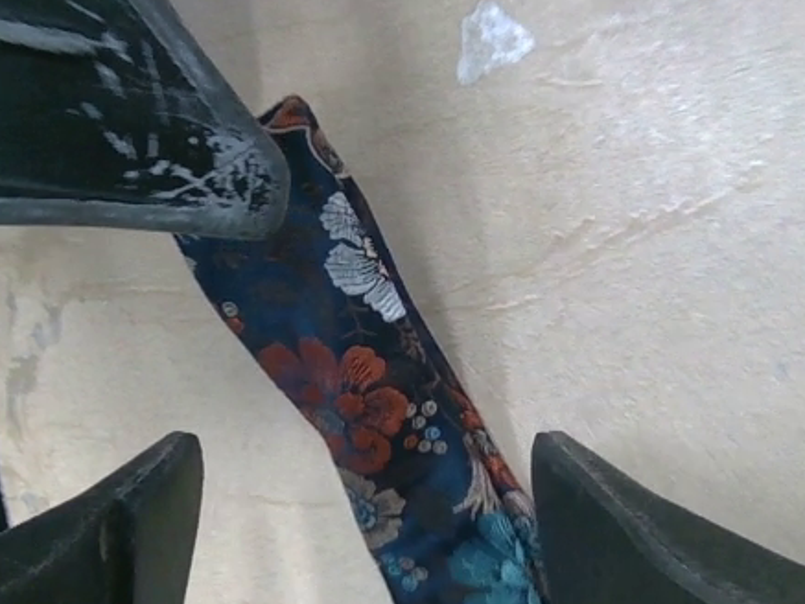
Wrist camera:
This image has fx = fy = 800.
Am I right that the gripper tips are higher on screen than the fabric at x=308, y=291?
No.
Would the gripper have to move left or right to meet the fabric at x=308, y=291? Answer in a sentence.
Aligning the TCP with the fabric at x=308, y=291 requires a shift to the left.
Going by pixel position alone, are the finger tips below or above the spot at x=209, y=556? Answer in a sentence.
In the shot, the finger tips are above the spot at x=209, y=556.
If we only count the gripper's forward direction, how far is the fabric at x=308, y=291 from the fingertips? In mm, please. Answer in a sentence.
Counting only the direction the gripper points, the fabric at x=308, y=291 is ahead of the jaw tips by 20 mm.
